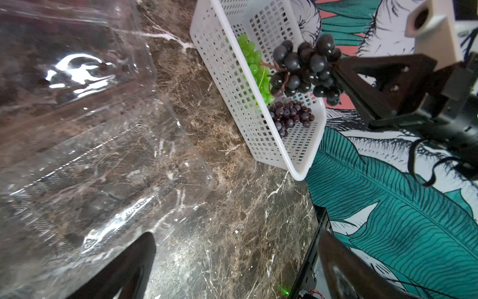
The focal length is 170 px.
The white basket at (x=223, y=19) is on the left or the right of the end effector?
Left.

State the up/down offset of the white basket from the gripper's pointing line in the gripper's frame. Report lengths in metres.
Up by 0.125 meters.

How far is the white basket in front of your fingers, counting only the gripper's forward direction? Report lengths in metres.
Approximately 0.197 meters.

